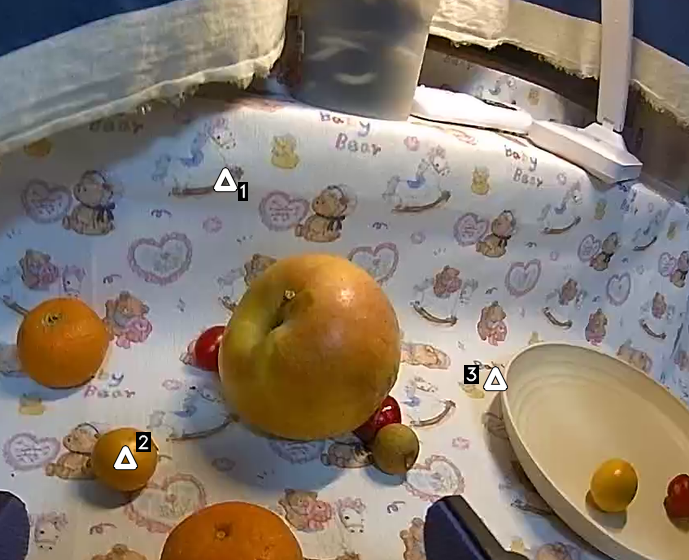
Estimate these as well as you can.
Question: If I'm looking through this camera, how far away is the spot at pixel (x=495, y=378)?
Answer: approx. 33.9 centimeters

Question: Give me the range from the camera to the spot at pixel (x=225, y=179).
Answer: approx. 26.1 centimeters

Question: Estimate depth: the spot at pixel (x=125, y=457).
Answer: approx. 17.9 centimeters

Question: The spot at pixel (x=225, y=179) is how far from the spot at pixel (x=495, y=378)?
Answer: approx. 22.3 centimeters

